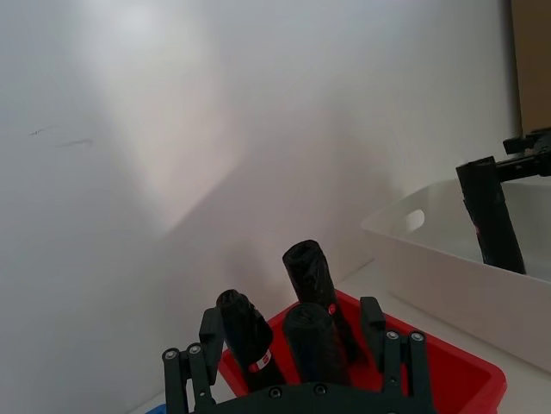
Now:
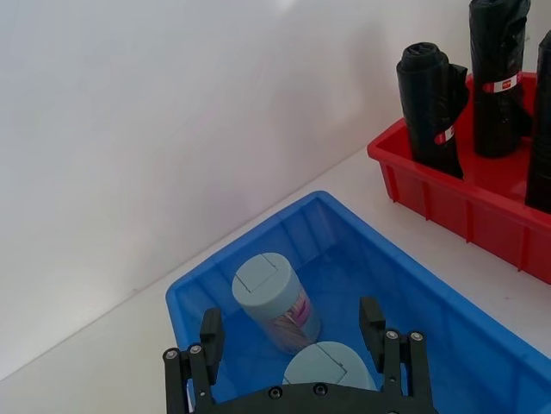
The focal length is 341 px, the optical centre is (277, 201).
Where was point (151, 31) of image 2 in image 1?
[34, 256]
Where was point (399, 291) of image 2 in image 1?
out of view
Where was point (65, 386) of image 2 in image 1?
out of view
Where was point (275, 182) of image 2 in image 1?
[146, 381]
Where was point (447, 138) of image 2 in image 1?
[260, 366]
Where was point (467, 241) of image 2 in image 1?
out of view
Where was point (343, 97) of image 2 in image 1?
hidden
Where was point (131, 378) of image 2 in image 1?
out of view
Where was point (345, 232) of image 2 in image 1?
out of view
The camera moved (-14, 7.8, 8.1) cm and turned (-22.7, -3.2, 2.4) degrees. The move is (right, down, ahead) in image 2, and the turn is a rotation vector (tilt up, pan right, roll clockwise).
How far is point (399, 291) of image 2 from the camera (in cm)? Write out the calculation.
Same point in image 1: out of view, so can't triangulate
Depth by eye ≈ 26.8 cm
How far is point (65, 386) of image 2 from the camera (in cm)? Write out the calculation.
Same point in image 1: out of view, so can't triangulate
Depth by eye ≈ 34.3 cm
